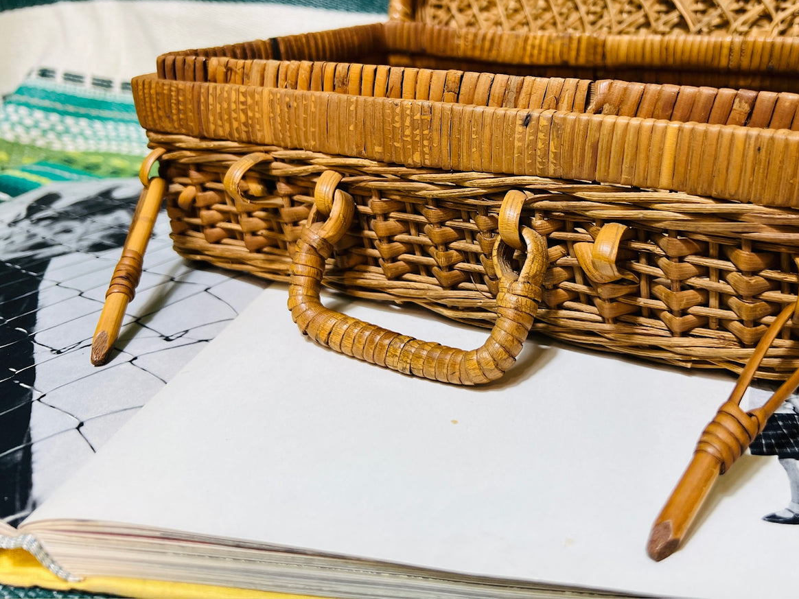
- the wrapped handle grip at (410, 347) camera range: 30.9 cm
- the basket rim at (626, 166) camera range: 28.4 cm
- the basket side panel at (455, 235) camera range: 32.1 cm
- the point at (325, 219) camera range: 33.4 cm
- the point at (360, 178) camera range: 32.4 cm
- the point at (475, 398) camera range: 30.3 cm
